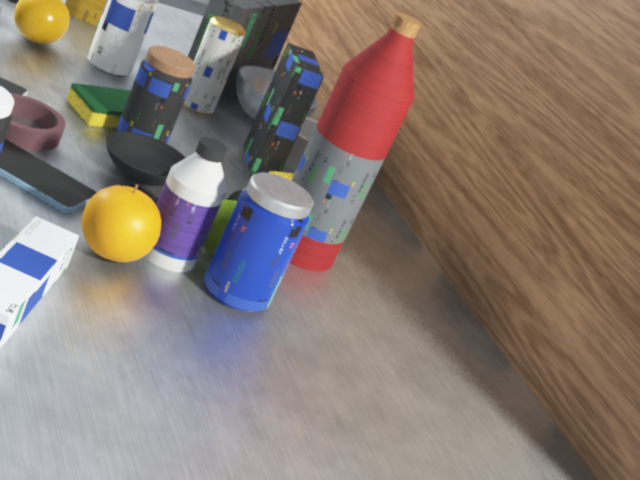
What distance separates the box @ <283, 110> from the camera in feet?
Approximately 4.8 feet
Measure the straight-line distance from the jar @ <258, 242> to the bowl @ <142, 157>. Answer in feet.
Approximately 1.0 feet
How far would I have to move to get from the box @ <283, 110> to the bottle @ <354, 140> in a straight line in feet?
Approximately 0.8 feet
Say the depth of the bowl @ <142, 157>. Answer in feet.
Approximately 4.6 feet
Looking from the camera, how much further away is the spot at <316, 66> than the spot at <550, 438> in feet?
Approximately 0.8 feet
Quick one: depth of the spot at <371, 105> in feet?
Approximately 4.1 feet
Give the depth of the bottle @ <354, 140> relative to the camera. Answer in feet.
Approximately 4.1 feet
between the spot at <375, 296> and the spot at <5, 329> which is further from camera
The spot at <375, 296>
